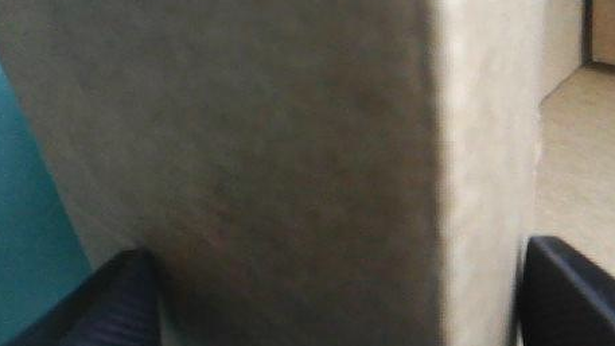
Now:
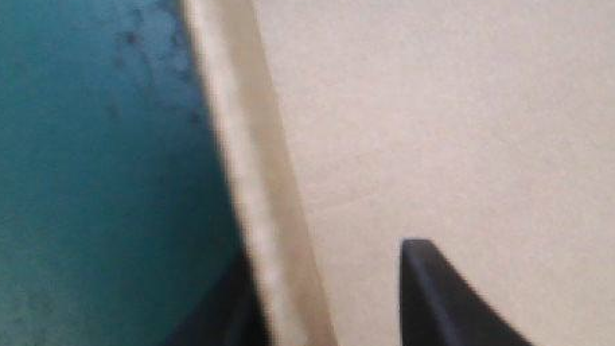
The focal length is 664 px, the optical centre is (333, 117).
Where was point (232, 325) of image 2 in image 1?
on the gripper
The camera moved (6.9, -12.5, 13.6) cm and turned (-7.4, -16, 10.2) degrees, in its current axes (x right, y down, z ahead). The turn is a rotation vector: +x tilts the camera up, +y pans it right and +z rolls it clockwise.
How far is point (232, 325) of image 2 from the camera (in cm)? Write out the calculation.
Match in image 1: it moves with the camera, so can't triangulate
Estimated depth ≈ 8.8 cm
